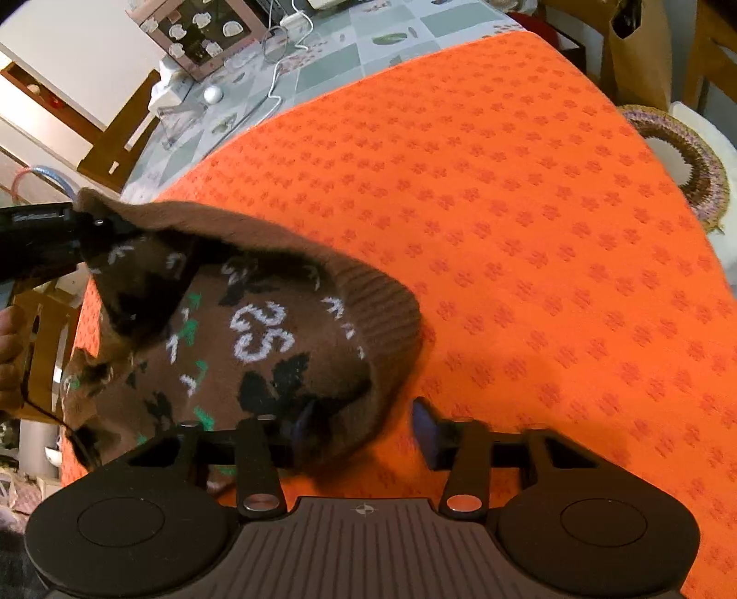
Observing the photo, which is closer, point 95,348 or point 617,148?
point 617,148

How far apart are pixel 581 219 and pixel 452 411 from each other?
5.33 inches

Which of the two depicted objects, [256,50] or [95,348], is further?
[256,50]

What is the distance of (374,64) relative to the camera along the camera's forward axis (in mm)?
330

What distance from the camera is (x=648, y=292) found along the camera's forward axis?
13.8 cm

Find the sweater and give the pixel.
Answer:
(258,332)

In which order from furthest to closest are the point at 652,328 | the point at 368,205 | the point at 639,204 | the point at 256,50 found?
the point at 256,50 > the point at 368,205 > the point at 639,204 > the point at 652,328

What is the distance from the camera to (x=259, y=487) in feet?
0.20

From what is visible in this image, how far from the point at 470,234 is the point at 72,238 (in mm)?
285

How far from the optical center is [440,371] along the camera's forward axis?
17.9 centimetres

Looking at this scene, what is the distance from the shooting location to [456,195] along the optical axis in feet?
0.70

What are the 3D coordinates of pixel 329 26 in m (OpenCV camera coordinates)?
(-0.066, -0.549, 0.465)

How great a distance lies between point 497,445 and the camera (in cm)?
8.6

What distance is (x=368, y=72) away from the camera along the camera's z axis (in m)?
0.33

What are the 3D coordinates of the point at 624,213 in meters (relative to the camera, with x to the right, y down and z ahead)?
(0.156, -0.065, 0.157)

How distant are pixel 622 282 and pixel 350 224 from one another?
0.18 meters

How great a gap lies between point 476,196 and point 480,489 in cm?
19.2

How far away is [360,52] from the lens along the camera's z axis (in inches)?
14.14
